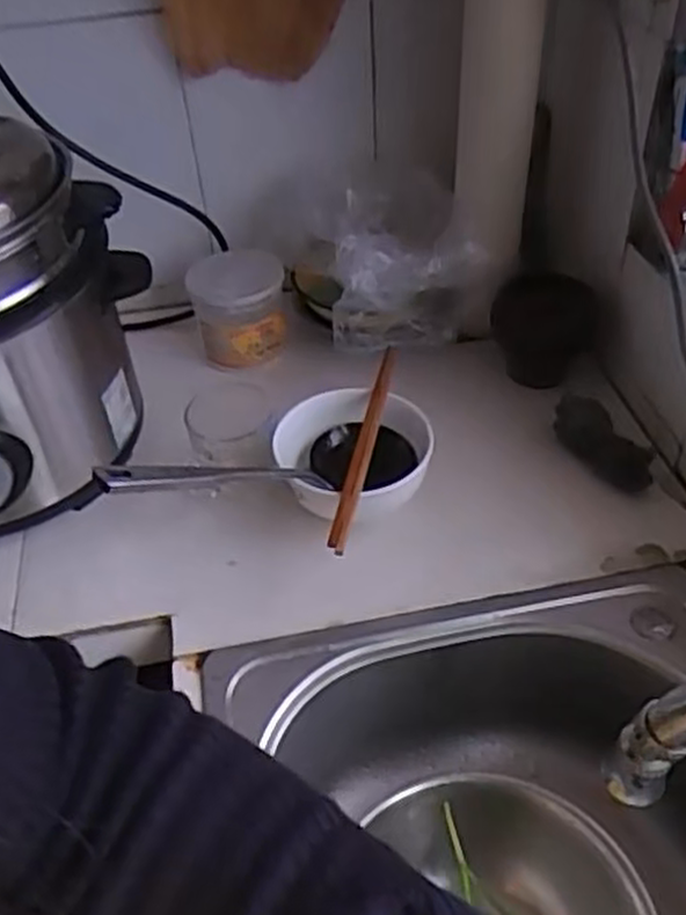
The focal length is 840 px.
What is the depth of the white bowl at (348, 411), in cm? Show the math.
Edges: (272, 451), (435, 451)
Physical size ≈ 14.7 cm
Apparent size = 435 - 272 = 163 px
Distance = focal length × physical size / apparent size = 840 × 14.7 / 163 = 75.8 cm
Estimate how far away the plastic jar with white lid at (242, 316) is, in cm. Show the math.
Edges: (236, 249), (236, 369)
Physical size ≈ 13.4 cm
Apparent size = 369 - 249 = 120 px
Distance = focal length × physical size / apparent size = 840 × 13.4 / 120 = 93.8 cm
